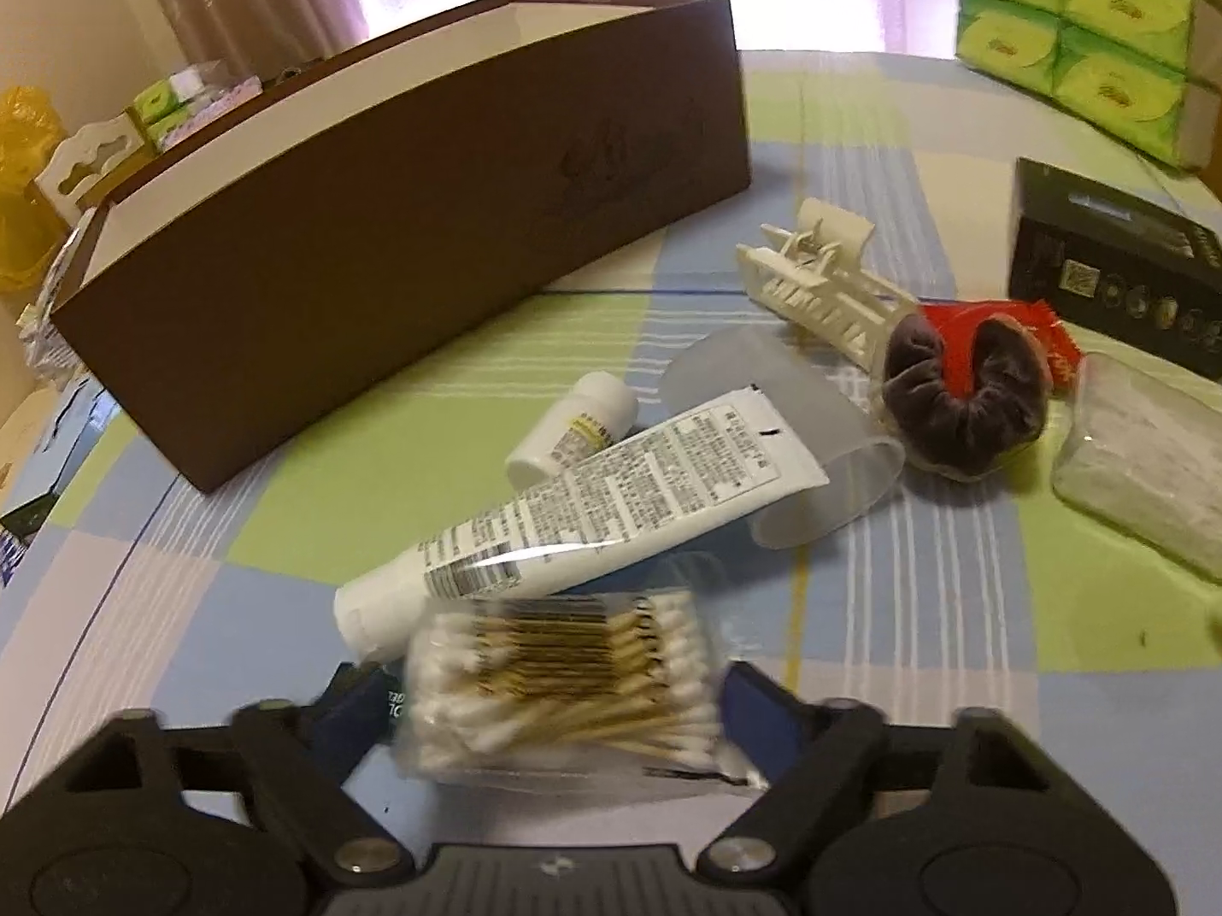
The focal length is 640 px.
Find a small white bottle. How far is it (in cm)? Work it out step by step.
Location: (574, 425)
Edge pixels: (514, 488), (626, 385)
Span in the image = √((626 - 514)² + (488 - 385)²) = 152 px
True span ≈ 5.1 cm
Distance = focal length × true span / span in the image = 640 × 5.1 / 152 = 21.5 cm
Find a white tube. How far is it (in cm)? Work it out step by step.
Location: (578, 502)
Edge pixels: (336, 622), (793, 431)
Span in the image = √((793 - 336)² + (622 - 431)²) = 495 px
True span ≈ 14.0 cm
Distance = focal length × true span / span in the image = 640 × 14.0 / 495 = 18.1 cm
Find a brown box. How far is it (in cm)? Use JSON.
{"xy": [390, 228], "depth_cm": 23.6}
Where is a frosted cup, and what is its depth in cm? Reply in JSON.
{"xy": [801, 433], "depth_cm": 16.8}
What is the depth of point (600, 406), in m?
0.21
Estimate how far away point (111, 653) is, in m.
0.22
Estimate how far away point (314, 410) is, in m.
0.27
